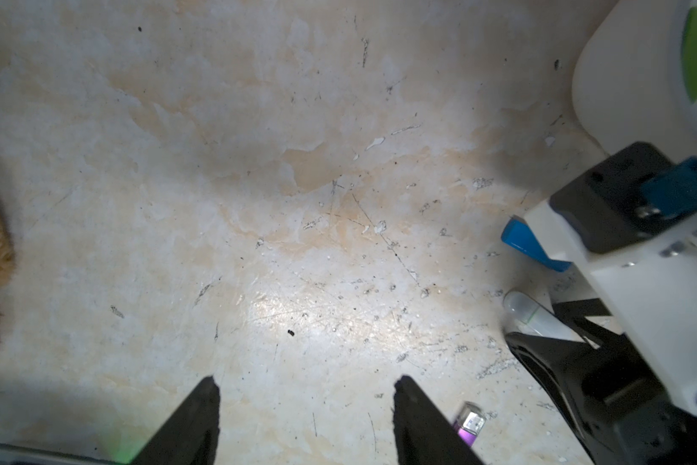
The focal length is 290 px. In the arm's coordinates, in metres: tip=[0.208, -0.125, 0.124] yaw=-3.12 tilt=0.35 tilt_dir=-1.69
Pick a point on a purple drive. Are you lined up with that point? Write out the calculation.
Purple drive: pixel (468, 426)
Where the gripper would land: (310, 281)
Error right in the image ≈ 0.123 m
Error up in the image ≈ -0.110 m
Image right, in the arm's axes = (cos(yaw), sin(yaw)) = (cos(-3.12), sin(-3.12)) = (-1.000, -0.022)
Image up, in the arm's axes = (-sin(yaw), cos(yaw)) = (0.022, -1.000)
Move = error right * image right + error up * image up = 0.123 * (-1.000, -0.022) + (-0.110) * (0.022, -1.000) = (-0.125, 0.107) m
New position = tip + move = (0.208, -0.125) + (-0.125, 0.107) = (0.083, -0.018) m
Length of the move = sqrt((-0.125)^2 + 0.107^2) = 0.165 m
Lined up (within 0.02 m)? 0.165 >= 0.02, so no
